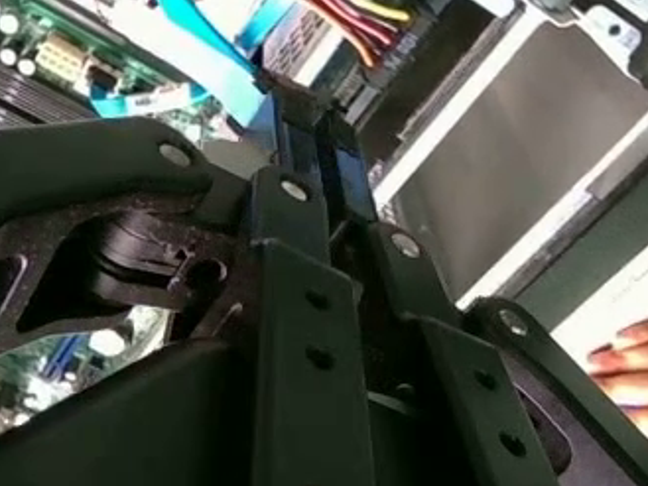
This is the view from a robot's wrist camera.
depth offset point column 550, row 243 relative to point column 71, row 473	16.3 cm
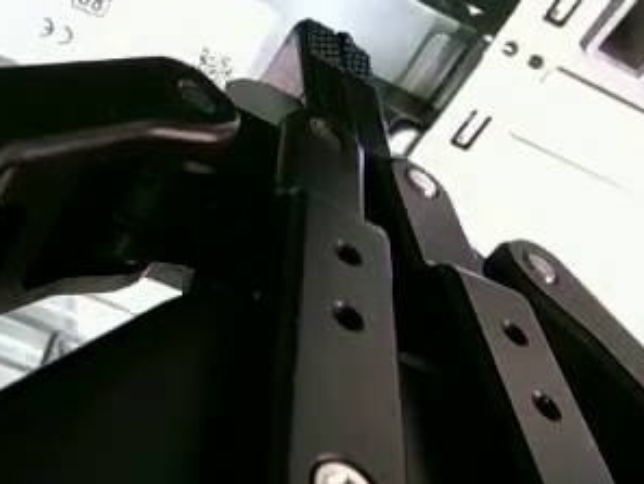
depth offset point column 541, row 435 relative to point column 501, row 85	-11.7 cm
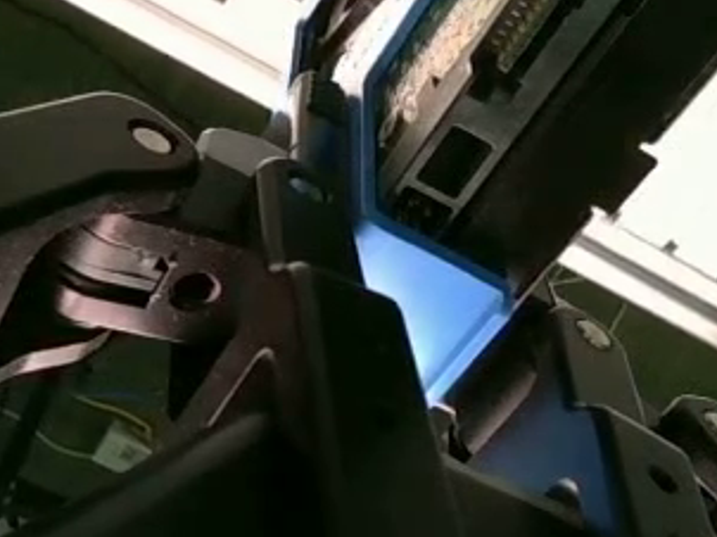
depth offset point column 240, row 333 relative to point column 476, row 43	-2.1 cm
